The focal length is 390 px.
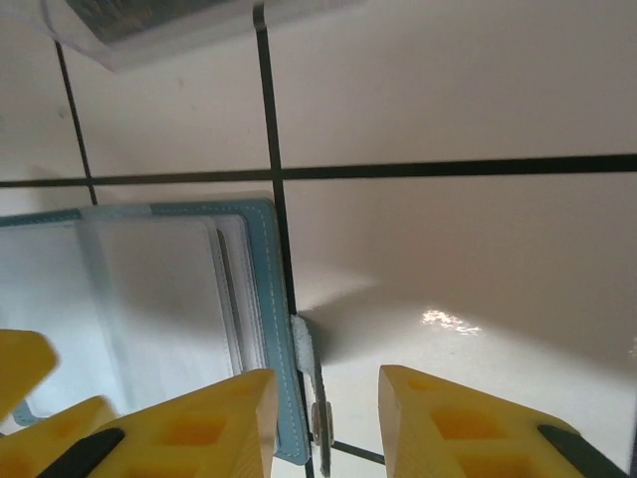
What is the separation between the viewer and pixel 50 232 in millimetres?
161

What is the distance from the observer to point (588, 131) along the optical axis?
3.33 inches

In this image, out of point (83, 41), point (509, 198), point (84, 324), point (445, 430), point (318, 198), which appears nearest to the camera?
point (445, 430)

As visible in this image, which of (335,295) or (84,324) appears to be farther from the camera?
(84,324)

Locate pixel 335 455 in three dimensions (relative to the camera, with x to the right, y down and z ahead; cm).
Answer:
(0.7, 8.0, 14.7)

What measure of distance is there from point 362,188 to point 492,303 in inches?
1.85

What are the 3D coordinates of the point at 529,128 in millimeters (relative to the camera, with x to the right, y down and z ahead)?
(48, -26, 90)

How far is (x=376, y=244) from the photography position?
116 millimetres

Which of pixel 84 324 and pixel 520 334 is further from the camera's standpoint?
pixel 84 324

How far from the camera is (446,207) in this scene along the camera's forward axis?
10.3cm

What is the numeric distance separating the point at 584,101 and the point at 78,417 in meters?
0.14

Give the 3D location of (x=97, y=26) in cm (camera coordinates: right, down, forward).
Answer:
(-7.3, -7.1, 12.8)

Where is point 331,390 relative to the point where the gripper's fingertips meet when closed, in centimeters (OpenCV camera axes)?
(0.3, 1.8, 4.6)

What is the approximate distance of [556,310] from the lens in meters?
0.10

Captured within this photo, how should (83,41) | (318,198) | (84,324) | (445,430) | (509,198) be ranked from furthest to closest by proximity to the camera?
(84,324) → (83,41) → (318,198) → (509,198) → (445,430)

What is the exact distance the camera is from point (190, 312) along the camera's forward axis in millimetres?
148

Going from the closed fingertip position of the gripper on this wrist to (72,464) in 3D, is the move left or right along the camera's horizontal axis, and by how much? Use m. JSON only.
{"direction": "left", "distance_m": 0.037}

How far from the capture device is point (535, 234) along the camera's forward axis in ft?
0.31

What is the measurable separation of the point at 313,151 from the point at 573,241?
2.83 inches

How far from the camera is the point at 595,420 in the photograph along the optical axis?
0.10 metres

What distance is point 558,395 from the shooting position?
103mm

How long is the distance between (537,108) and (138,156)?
0.447 feet

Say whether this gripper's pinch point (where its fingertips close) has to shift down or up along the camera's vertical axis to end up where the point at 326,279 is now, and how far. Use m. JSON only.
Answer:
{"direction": "up", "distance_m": 0.023}

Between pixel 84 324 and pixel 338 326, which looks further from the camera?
pixel 84 324

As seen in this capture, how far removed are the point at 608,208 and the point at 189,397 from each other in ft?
0.32

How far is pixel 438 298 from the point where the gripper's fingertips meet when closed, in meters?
0.04

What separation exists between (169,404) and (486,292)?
8.1 cm
